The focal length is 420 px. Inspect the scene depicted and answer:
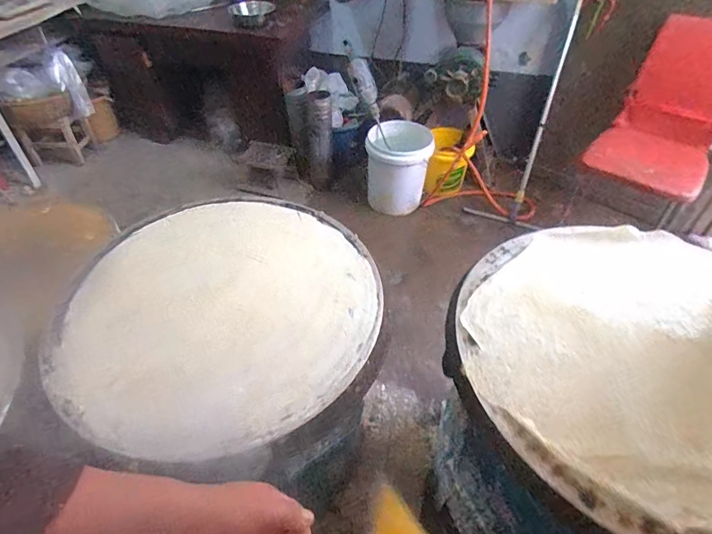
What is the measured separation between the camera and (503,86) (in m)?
2.074

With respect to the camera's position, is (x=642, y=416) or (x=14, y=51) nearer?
(x=642, y=416)

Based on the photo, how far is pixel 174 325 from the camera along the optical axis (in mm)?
758

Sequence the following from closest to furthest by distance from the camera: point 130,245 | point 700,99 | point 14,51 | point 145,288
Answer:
1. point 145,288
2. point 130,245
3. point 700,99
4. point 14,51

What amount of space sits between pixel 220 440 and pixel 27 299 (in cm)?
86.1

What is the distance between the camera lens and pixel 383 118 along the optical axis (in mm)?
2010

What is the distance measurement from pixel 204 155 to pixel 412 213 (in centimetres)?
126.8

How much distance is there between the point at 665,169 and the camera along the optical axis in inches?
67.04

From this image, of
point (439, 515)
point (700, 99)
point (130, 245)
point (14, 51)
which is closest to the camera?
point (130, 245)

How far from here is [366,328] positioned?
2.474 ft

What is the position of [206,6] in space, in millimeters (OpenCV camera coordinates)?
(-717, -1240, 1975)

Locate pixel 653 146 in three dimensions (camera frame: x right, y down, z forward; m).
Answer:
(1.123, -0.457, 1.703)

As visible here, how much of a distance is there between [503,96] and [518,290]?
1665mm

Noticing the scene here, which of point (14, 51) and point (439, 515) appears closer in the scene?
point (439, 515)

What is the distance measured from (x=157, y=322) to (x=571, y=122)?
6.289ft

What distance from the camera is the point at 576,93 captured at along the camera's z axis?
191.7cm

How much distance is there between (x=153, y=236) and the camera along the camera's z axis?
91.6 centimetres

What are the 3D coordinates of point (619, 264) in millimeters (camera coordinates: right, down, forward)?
(500, -4, 849)

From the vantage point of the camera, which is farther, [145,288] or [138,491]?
[145,288]

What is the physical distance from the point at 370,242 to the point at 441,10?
106.8 centimetres

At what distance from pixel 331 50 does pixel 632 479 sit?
2.198 m

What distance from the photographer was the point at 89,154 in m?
2.426

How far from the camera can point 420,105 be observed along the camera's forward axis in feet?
6.755
